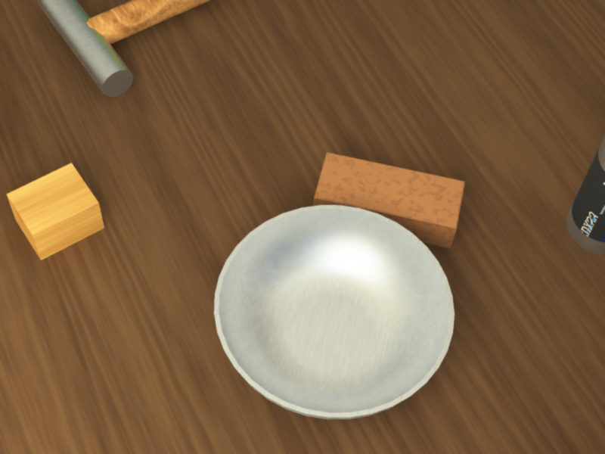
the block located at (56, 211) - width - 5.3 cm
